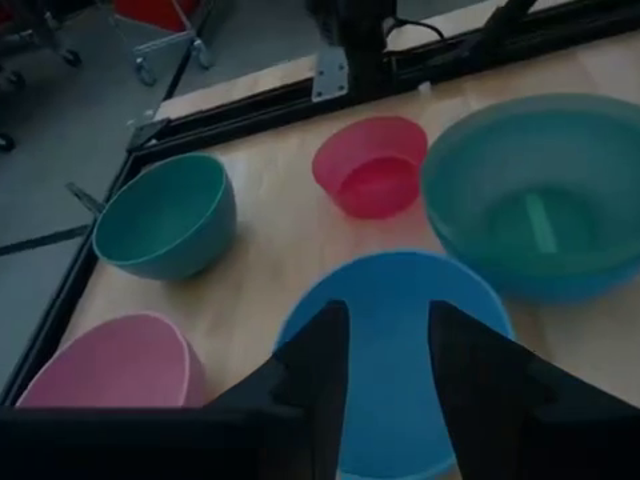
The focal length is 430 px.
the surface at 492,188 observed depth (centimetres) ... 35
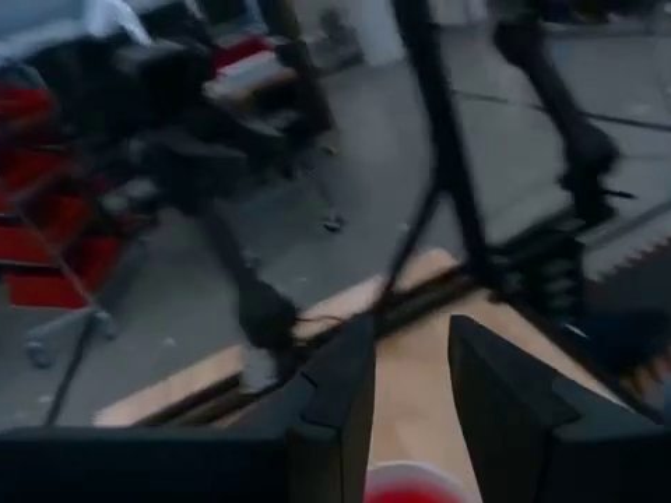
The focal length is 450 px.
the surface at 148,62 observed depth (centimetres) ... 34
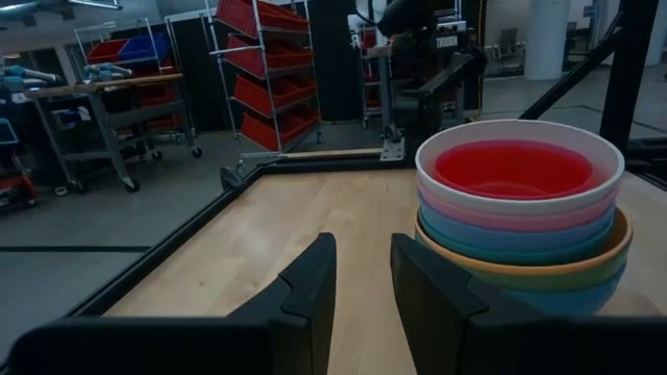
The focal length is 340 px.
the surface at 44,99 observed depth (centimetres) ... 316
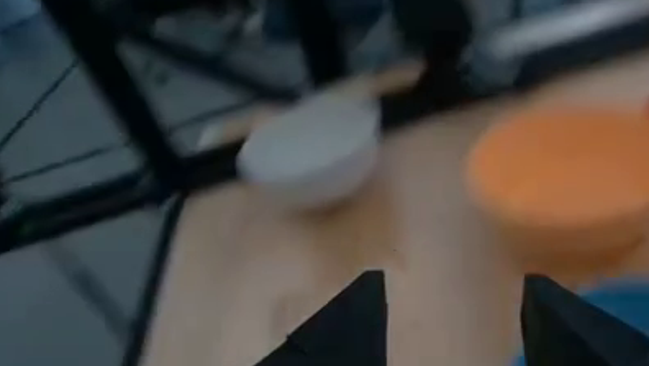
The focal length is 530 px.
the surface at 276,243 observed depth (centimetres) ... 56
